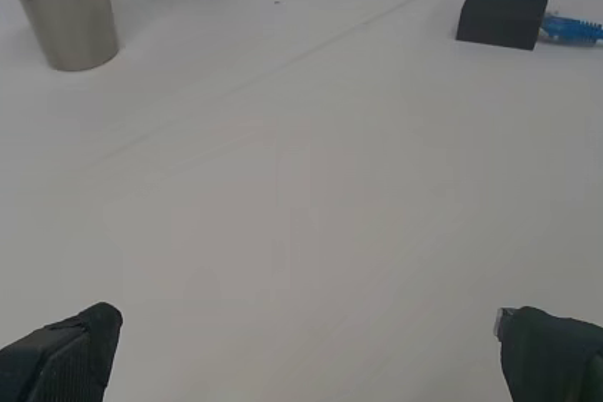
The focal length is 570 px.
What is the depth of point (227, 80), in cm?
32.7
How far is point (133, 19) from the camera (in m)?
0.392
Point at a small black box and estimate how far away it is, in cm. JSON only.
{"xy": [502, 12], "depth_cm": 31.4}
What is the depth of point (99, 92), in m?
0.334
